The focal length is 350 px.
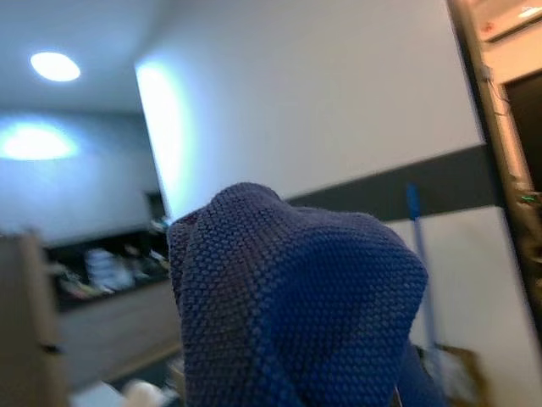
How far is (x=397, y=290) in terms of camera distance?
70 mm

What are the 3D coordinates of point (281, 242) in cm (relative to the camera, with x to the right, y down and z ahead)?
(0.2, 0.8, 6.9)

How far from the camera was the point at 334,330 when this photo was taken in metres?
0.069

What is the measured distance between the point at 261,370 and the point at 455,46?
1240mm

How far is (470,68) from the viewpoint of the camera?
1073mm

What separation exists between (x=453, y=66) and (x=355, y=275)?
3.981ft

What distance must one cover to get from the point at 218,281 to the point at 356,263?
0.097 feet

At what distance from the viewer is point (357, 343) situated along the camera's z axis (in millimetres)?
68

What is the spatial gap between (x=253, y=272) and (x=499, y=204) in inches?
50.71

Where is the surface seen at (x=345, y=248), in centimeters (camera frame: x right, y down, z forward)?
(1.4, 0.9, 6.5)

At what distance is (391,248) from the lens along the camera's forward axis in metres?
0.067

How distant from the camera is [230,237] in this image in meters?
0.073

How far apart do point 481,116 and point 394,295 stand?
124.1 cm

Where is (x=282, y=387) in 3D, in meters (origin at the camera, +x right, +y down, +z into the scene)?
(0.002, 0.036, 0.067)

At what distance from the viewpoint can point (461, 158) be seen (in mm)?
1146

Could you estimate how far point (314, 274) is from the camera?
6.8 centimetres

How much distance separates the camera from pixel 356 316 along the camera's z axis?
2.71 inches
